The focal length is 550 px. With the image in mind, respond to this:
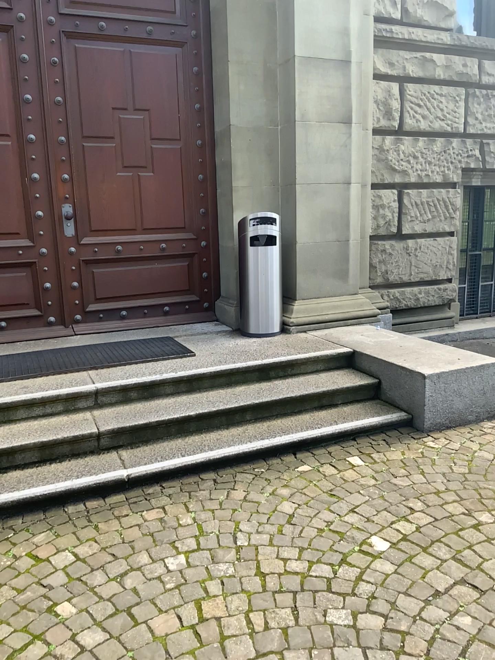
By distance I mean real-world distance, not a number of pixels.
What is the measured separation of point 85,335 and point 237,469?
6.62ft

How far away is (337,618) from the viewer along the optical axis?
78.0 inches

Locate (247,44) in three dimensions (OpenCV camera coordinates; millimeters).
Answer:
(9, -2398, 4730)

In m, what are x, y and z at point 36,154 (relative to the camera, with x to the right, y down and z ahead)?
(-1.73, -1.38, 4.53)

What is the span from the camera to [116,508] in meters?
2.77

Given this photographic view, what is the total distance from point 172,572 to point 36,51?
13.3ft

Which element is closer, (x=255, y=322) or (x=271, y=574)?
(x=271, y=574)

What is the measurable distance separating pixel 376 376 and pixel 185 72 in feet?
10.4

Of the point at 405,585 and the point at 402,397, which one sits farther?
the point at 402,397

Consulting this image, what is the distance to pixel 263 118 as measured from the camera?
4.82 metres

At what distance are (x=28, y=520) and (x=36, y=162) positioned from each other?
9.93ft

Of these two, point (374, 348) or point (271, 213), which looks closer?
point (374, 348)

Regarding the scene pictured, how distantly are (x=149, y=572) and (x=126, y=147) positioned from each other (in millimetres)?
3703

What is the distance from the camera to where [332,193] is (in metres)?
4.95

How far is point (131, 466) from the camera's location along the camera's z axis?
299 cm

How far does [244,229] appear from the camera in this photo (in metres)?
4.71

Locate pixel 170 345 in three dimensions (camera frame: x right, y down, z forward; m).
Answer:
(-0.59, 0.18, 4.27)

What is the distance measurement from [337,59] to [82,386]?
349 centimetres

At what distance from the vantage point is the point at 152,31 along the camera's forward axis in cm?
473

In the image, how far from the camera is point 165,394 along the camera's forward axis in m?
3.64

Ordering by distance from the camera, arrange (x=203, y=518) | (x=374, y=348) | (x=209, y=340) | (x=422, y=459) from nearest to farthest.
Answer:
(x=203, y=518) < (x=422, y=459) < (x=374, y=348) < (x=209, y=340)

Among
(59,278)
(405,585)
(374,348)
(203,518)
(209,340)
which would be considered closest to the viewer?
(405,585)

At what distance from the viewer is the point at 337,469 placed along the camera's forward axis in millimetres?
3100
